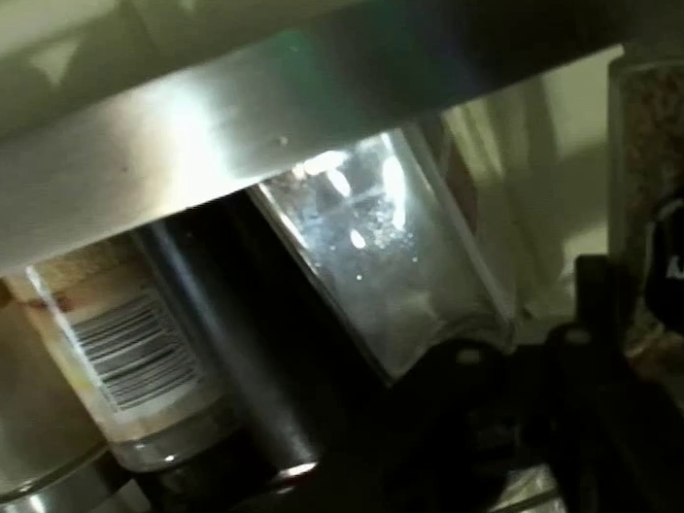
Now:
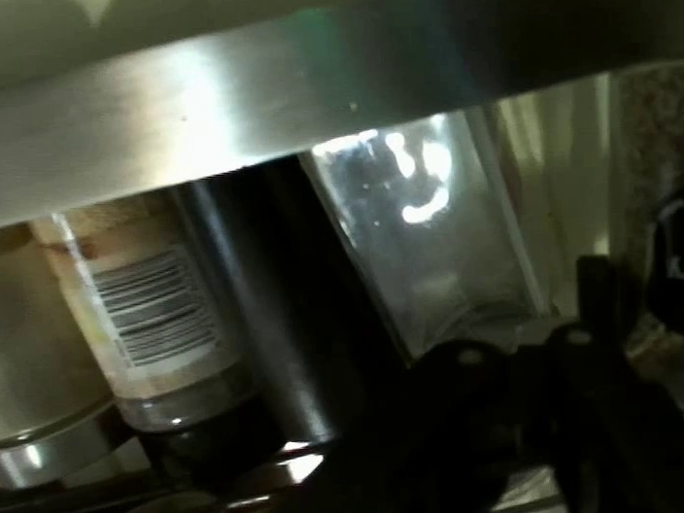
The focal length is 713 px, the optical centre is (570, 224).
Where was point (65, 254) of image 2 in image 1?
[43, 309]
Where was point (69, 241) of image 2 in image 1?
[45, 296]
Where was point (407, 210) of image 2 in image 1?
[365, 231]
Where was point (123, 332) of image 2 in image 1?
[107, 378]
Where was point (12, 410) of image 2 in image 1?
[11, 464]
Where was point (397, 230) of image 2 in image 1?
[357, 252]
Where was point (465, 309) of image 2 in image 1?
[439, 325]
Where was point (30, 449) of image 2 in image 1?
[33, 499]
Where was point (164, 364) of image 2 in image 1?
[150, 405]
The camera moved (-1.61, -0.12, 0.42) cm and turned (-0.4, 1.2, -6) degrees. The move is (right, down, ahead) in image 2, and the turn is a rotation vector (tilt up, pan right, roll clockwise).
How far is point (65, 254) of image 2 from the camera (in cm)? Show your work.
Same point in image 1: (43, 309)
Lens distortion: small
Without the rotation = (43, 309) rotated by (0.4, -1.2, 6) degrees = (14, 248)
Disparity in x = 14 - 65 = -51 px
Pixels from centre = 14 - 570 = -556 px
Depth = (focal length · move right - pixels from centre · move ahead) / disparity = (713 · (-1.61) - (-556) · 0.42) / (-51) = (-1147.93 - (-233.52)) / (-51) = -914.41 / (-51) = 17.9 cm
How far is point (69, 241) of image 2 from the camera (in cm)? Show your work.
Same point in image 1: (45, 296)
Lens distortion: small
Without the rotation = (45, 296) rotated by (0.4, -1.2, 6) degrees = (17, 235)
Disparity in x = 17 - 69 = -52 px
Pixels from centre = 17 - 570 = -553 px
Depth = (focal length · move right - pixels from centre · move ahead) / disparity = (713 · (-1.61) - (-553) · 0.42) / (-52) = (-1147.93 - (-232.26)) / (-52) = -915.67 / (-52) = 17.6 cm
